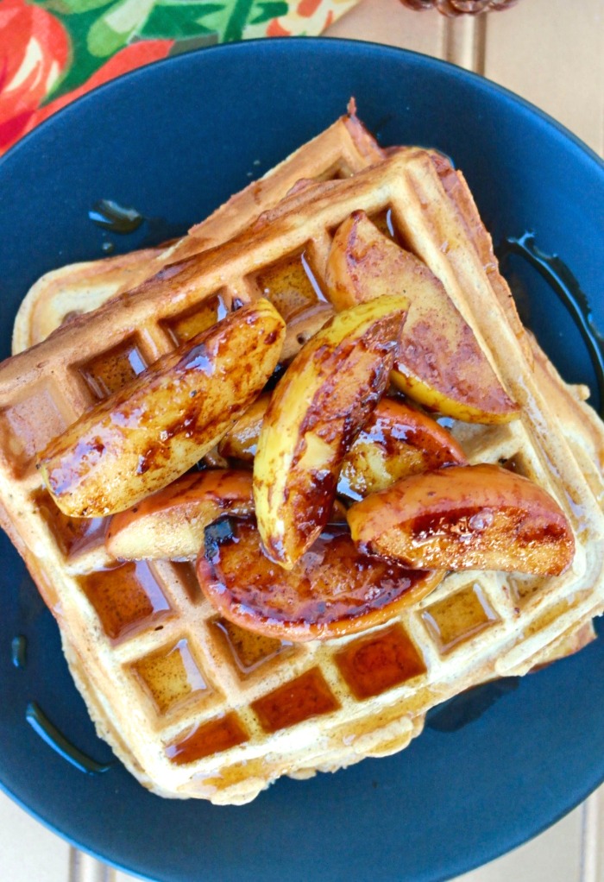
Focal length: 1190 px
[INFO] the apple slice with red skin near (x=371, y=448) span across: 2.3 cm
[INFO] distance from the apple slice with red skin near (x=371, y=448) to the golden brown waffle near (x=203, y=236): 8.8 cm
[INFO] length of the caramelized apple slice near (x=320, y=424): 6.1 cm
